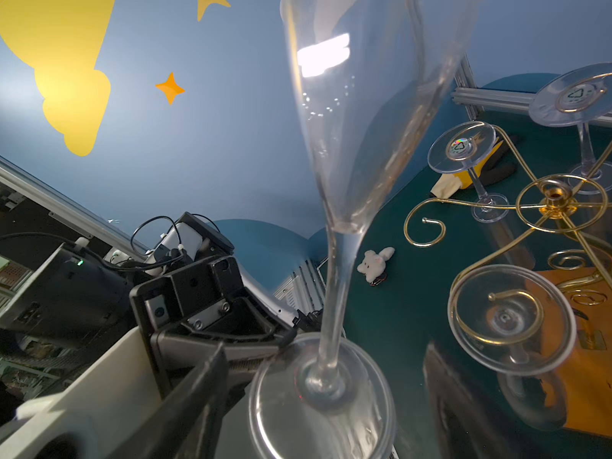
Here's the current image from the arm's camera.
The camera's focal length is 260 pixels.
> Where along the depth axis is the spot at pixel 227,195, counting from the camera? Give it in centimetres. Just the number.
76.1
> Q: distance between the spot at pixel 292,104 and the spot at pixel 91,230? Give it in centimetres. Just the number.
60.9
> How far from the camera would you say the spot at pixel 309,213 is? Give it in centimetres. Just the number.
85.1
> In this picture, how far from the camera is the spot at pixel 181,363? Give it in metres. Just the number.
0.165
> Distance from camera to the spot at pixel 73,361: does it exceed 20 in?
nope
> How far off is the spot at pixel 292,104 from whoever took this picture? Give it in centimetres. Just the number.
68.0
